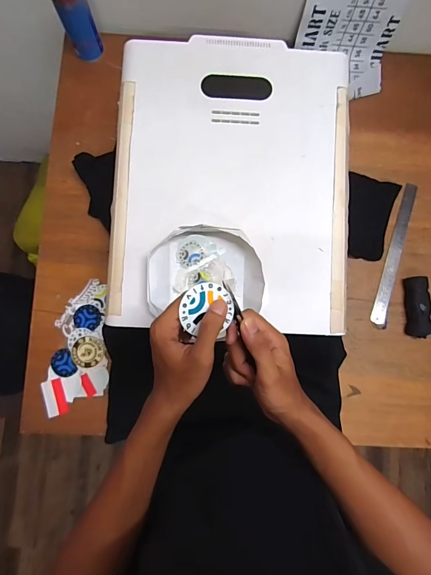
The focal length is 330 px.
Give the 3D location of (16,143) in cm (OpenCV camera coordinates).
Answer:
(-97.0, -70.5, 162.1)

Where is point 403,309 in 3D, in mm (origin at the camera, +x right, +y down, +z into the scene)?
(412, 48, 727)

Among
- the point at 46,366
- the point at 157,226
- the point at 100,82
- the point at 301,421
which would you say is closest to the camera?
the point at 301,421

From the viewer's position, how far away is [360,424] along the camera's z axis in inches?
27.32

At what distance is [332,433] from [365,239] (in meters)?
0.492

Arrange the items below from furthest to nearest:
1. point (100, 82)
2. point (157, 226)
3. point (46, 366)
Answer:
point (100, 82) → point (46, 366) → point (157, 226)

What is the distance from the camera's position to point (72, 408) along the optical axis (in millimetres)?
680

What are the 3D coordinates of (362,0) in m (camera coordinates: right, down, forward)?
(0.299, -0.585, 0.676)

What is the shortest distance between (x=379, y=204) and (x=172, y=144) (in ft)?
1.556

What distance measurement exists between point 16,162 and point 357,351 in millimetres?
1718

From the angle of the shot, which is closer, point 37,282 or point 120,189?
point 120,189

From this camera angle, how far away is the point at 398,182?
0.750 m

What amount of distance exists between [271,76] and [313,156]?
160mm

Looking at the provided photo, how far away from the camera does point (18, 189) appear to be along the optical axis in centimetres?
163.0

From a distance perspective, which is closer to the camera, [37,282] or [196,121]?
[196,121]

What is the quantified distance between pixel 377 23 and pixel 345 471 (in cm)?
87.0

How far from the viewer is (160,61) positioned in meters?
0.576

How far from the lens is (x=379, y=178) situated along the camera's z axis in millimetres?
757

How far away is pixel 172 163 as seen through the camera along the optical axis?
1.856ft

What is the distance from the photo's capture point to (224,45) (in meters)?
0.590

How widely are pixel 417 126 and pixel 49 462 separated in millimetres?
1732

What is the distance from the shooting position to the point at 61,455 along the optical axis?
4.591ft

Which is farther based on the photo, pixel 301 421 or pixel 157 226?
pixel 157 226
